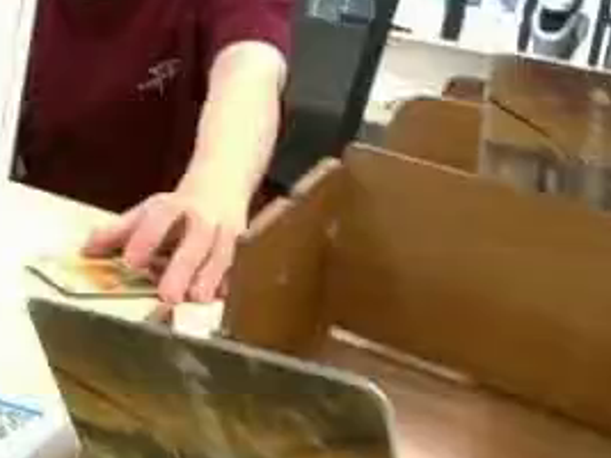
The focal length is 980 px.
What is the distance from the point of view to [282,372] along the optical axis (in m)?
0.113

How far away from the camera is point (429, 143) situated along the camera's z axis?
0.255 meters

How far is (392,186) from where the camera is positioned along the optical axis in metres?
0.243

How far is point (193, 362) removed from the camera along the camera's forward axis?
119 millimetres

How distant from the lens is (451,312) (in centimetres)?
24.1
